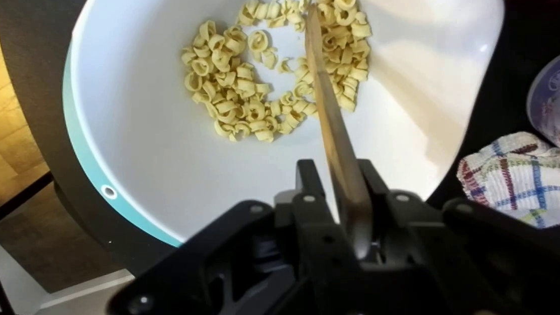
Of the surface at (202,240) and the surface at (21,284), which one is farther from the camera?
The surface at (21,284)

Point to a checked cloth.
(529,182)

